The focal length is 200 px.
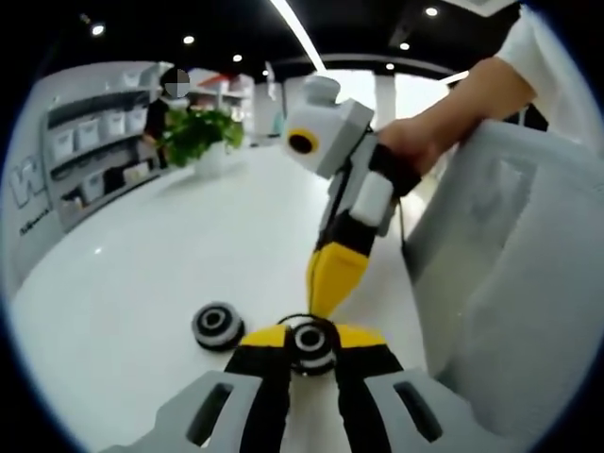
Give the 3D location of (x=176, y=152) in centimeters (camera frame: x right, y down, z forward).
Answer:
(-48.7, -30.1, 59.2)

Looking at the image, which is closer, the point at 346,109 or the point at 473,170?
the point at 346,109

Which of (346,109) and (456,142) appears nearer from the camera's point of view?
(346,109)

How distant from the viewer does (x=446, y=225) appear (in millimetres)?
188

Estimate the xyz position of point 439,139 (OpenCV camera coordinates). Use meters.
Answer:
(0.133, -0.095, 0.155)

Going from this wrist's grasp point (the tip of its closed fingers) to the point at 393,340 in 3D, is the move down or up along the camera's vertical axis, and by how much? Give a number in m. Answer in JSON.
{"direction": "down", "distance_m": 0.025}

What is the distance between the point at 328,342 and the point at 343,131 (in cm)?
14.9

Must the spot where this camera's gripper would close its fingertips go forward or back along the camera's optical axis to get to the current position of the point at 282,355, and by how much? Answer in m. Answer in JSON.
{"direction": "back", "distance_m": 0.041}

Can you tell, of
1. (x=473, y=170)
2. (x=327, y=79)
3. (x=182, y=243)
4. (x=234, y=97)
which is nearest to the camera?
(x=327, y=79)

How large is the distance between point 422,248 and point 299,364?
19.1 cm

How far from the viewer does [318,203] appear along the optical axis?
1.228ft

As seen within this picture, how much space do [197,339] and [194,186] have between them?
2.008ft

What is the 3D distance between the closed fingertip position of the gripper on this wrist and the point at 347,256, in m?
0.049

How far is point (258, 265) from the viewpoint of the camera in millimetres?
224

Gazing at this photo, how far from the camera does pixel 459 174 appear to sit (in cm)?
17.3

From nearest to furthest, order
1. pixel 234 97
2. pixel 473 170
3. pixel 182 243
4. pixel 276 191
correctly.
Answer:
1. pixel 473 170
2. pixel 182 243
3. pixel 276 191
4. pixel 234 97

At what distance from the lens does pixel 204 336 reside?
12.1 centimetres

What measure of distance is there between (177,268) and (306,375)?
0.206 m

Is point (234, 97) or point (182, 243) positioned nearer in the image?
point (182, 243)

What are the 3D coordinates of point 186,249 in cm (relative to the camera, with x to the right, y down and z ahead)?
(-17.9, 2.4, 25.8)

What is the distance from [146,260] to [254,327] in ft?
0.738

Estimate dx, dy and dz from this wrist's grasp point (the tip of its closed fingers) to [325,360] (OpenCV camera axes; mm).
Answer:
(8, 22, -7)

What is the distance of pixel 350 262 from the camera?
0.120 meters

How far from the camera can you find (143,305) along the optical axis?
0.161 meters

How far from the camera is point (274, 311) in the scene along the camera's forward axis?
0.166 meters

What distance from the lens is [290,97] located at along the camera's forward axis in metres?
4.323

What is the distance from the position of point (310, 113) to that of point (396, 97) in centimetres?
530.1
